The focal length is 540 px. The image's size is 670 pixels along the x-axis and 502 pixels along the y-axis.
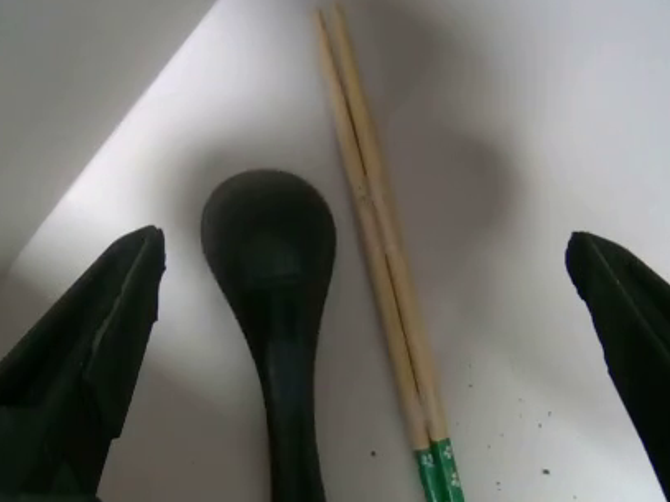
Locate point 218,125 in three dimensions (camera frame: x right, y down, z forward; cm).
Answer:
(-4.3, -4.5, 19.4)

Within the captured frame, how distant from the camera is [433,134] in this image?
0.206 meters

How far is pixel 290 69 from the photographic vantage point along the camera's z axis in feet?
0.651

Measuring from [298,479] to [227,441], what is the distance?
0.100ft

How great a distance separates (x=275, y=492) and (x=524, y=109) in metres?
0.171

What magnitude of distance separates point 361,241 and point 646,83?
13.5 cm

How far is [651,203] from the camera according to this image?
21.5 centimetres

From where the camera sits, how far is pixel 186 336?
19.1cm

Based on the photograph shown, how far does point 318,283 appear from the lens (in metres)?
0.184

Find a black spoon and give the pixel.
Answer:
(275, 293)

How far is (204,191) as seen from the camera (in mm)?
193

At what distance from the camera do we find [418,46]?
208 millimetres

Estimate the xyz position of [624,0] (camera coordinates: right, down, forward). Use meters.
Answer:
(0.118, -0.102, 0.218)

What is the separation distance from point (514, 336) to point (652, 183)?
8.5cm

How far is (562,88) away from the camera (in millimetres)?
214
